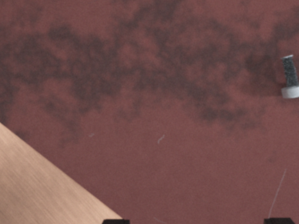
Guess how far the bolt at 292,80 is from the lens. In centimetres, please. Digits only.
16.2
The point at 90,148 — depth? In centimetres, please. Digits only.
20.0
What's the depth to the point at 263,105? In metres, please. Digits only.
0.177
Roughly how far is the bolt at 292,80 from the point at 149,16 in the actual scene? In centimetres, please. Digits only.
10.5
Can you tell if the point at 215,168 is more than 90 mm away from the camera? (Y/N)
Y
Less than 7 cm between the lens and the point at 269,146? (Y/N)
N
